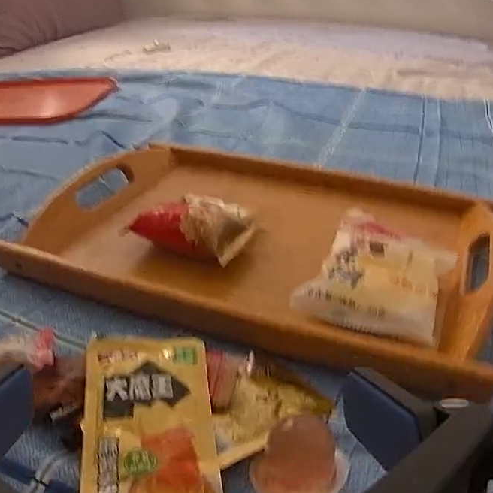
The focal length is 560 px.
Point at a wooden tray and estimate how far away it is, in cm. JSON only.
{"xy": [286, 253], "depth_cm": 42.2}
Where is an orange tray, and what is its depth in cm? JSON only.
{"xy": [11, 101], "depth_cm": 90.6}
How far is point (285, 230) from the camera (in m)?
0.456
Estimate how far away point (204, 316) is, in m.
0.344
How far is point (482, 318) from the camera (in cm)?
30.1
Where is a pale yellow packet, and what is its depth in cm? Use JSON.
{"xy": [149, 460], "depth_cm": 24.3}
